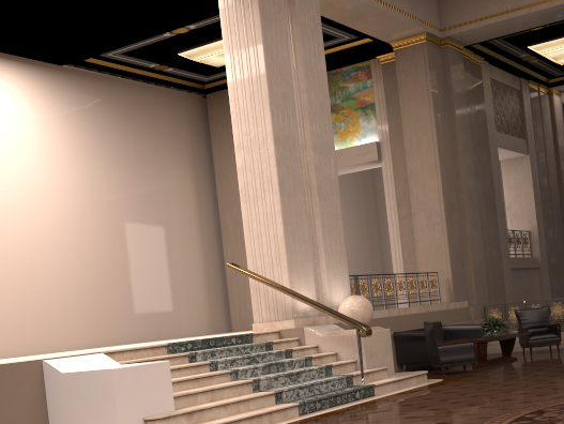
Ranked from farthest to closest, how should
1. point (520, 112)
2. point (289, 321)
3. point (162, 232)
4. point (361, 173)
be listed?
point (361, 173)
point (520, 112)
point (162, 232)
point (289, 321)

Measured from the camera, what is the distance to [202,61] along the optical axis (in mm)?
18967

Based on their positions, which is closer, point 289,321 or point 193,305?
point 289,321

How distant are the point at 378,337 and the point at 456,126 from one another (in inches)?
285

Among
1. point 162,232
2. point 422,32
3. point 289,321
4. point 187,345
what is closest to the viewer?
point 187,345

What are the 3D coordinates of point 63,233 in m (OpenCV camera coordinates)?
(-4.05, 0.42, 17.73)

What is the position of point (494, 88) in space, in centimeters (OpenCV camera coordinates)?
(487, -280, 2189)

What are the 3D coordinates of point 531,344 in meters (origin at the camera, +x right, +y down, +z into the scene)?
(4.42, 2.33, 16.45)

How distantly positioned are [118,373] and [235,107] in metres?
6.18

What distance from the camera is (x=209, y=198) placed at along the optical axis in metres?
21.6

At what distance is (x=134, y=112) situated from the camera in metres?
20.0

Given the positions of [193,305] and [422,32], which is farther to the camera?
[193,305]

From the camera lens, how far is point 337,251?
14751 mm

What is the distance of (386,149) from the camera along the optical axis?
20.0 m

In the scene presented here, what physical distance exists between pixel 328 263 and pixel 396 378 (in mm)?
2570

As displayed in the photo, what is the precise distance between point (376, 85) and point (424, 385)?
9.11m

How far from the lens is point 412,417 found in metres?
9.11

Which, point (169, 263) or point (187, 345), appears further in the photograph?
point (169, 263)

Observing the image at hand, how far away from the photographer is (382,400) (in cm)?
1111

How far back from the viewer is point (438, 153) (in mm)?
18530

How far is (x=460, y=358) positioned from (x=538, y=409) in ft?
17.3

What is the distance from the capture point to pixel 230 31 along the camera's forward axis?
1421 centimetres

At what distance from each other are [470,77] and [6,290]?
413 inches
